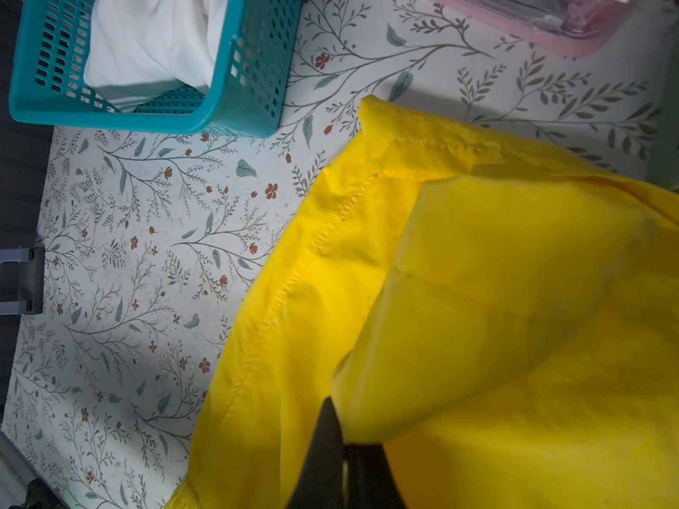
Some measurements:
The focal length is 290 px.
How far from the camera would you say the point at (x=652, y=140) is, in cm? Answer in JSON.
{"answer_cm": 17}

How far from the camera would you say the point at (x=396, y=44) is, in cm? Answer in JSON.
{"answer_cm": 25}

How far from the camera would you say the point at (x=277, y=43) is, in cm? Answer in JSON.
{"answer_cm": 26}

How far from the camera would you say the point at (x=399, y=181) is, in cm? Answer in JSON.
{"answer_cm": 23}

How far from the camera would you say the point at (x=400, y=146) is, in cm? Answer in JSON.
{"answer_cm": 22}

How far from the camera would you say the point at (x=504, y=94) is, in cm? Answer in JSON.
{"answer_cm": 21}

